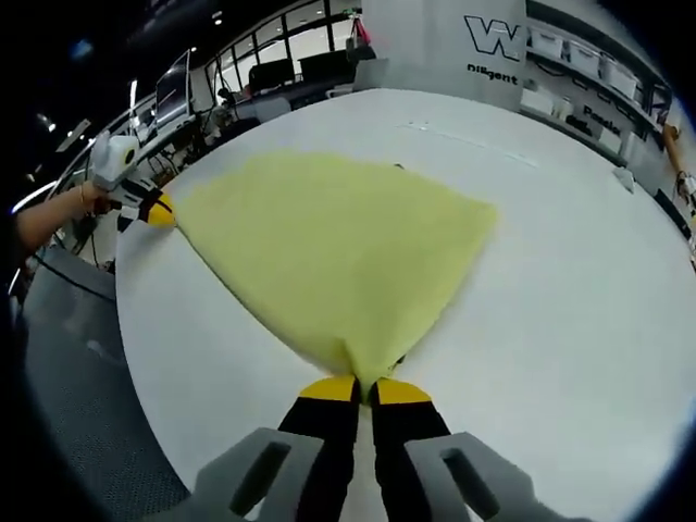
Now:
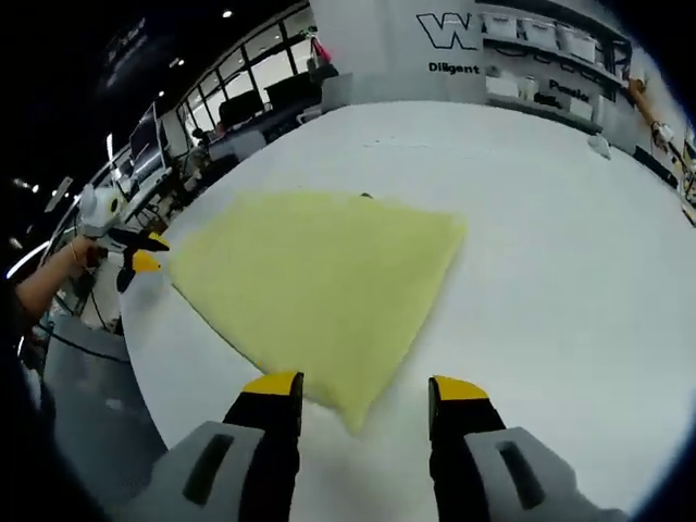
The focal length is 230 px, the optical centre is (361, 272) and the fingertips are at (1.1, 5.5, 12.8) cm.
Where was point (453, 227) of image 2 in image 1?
[486, 215]
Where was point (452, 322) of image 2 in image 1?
[478, 306]
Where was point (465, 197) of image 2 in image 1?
[497, 191]
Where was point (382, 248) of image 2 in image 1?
[414, 218]
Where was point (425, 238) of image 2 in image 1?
[458, 219]
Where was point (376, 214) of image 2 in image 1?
[410, 186]
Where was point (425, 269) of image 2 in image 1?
[457, 248]
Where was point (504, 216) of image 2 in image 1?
[532, 218]
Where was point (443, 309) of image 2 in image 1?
[469, 292]
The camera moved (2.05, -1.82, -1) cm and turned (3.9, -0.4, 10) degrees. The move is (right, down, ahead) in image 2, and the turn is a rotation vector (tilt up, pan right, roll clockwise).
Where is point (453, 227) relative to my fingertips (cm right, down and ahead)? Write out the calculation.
Same point in image 1: (486, 215)
Lens distortion: too large to triangulate
Estimated depth ≈ 21.1 cm
Right of the camera ≈ 9.1 cm
Down from the camera ≈ -4.5 cm
From the fingertips = (right, down, depth) - fingertips = (9.1, -4.5, 21.1) - (1.1, 5.5, 12.8) = (8.0, -10.0, 8.3) cm
Between the fingers? no
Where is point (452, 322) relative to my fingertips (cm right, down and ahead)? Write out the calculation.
Same point in image 1: (478, 306)
Lens distortion: too large to triangulate
Estimated depth ≈ 15.4 cm
Right of the camera ≈ 6.6 cm
Down from the camera ≈ 3.6 cm
From the fingertips = (right, down, depth) - fingertips = (6.6, 3.6, 15.4) - (1.1, 5.5, 12.8) = (5.5, -1.9, 2.6) cm
Between the fingers? no
